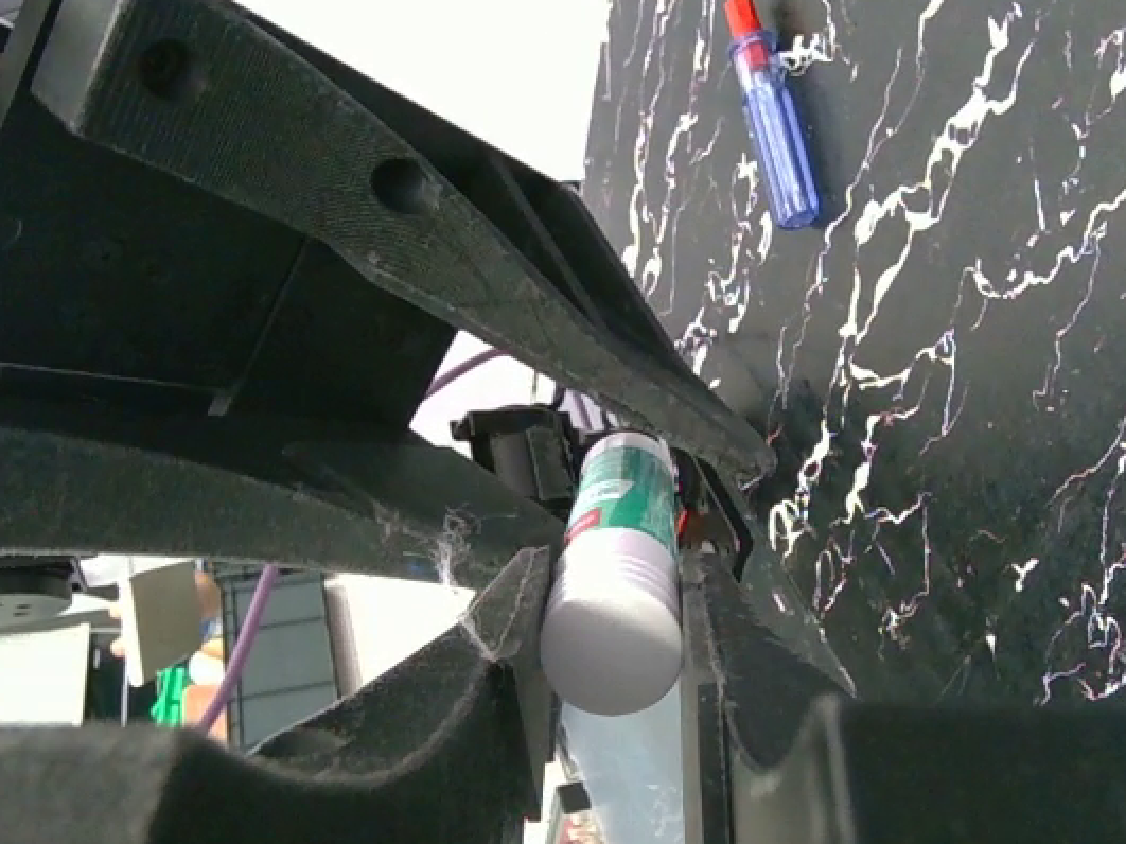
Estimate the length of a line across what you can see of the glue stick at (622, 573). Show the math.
Real span ≈ 1.7 cm
Opposite edges: (556, 573), (675, 573)
Span in the image = 675 - 556 = 119 px
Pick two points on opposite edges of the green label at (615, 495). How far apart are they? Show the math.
Real span ≈ 1.6 cm
Opposite edges: (580, 493), (673, 499)
Span in the image = sqrt((673 - 580)^2 + (499 - 493)^2) = 93 px
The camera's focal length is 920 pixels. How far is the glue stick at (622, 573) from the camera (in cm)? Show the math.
Distance = focal length * real span / span in the image = 920 * 1.7 / 119 = 13.1 cm
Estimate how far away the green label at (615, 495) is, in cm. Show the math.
Distance = focal length * real span / span in the image = 920 * 1.6 / 93 = 15.8 cm
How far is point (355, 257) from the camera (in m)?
0.137
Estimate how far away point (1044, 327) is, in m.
0.309
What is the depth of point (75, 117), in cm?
11.1
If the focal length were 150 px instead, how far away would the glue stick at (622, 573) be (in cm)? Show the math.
Distance = focal length * real span / span in the image = 150 * 1.7 / 119 = 2.1 cm
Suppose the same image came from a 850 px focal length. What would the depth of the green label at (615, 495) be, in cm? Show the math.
Distance = focal length * real span / span in the image = 850 * 1.6 / 93 = 14.6 cm
